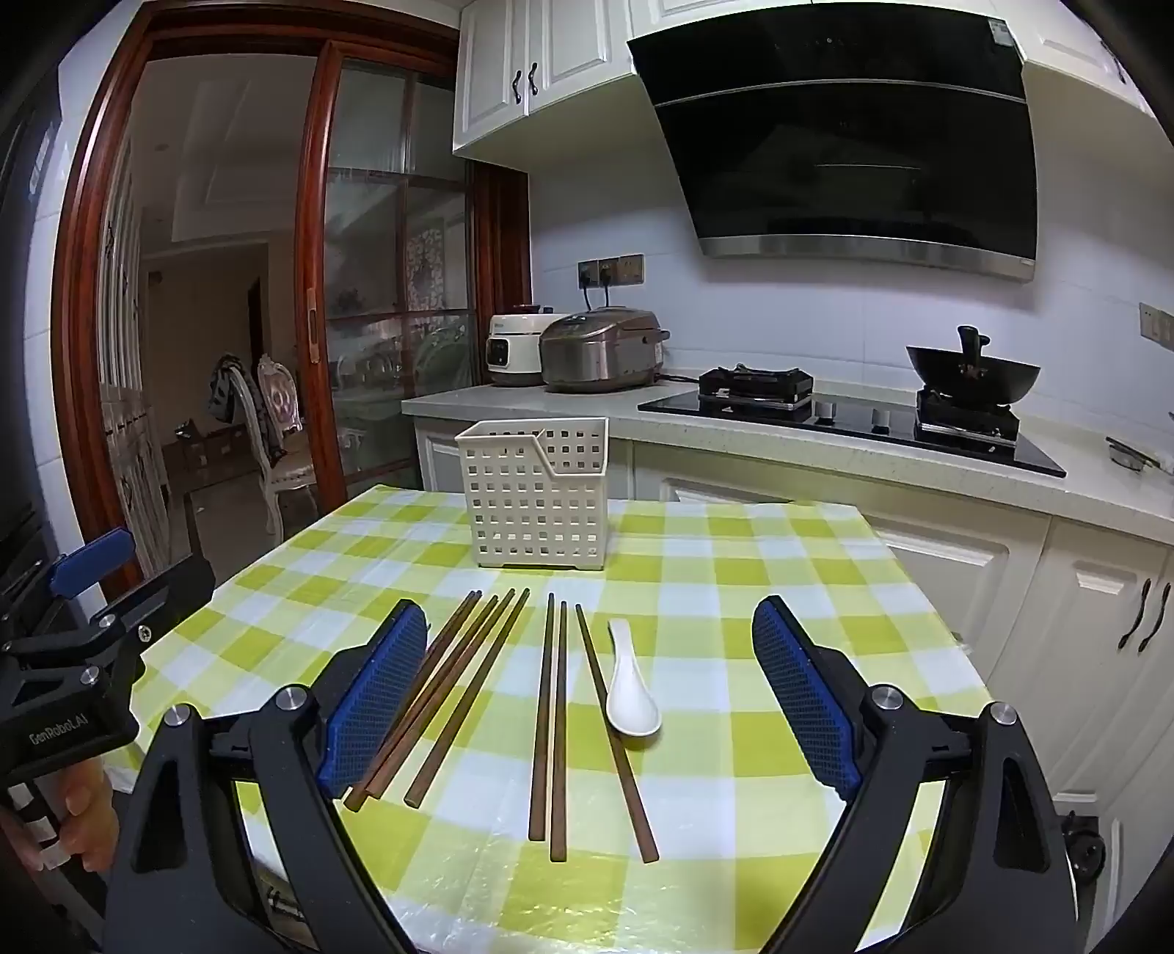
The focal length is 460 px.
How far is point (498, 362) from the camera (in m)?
1.32
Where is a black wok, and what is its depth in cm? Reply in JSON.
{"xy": [963, 376], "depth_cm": 56.4}
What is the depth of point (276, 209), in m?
3.19
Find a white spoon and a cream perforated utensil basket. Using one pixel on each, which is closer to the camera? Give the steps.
White spoon: pixel (633, 713), depth ~ 26.7 cm
Cream perforated utensil basket: pixel (536, 478), depth ~ 44.4 cm
Depths: 26.7 < 44.4
Answer: white spoon
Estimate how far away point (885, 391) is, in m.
0.96
